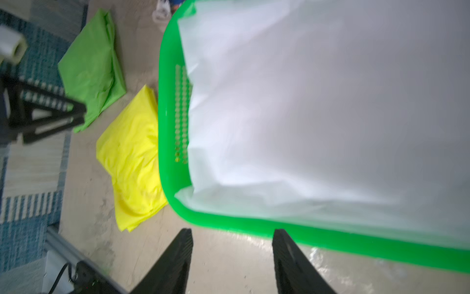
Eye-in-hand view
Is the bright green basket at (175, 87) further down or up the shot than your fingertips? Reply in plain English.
In the shot, the bright green basket at (175, 87) appears further up.
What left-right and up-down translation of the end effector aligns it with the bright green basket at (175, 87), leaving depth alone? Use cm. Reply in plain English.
Needs 8 cm left and 5 cm up to point at the bright green basket at (175, 87).
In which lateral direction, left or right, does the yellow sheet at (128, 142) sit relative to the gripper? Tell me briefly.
I'd say left.
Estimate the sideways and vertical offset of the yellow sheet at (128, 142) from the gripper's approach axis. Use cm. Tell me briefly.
It's 23 cm left and 6 cm down.
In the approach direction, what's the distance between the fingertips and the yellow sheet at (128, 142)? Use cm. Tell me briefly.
Roughly 26 cm ahead of the tips.
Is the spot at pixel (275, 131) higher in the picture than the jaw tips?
Yes.
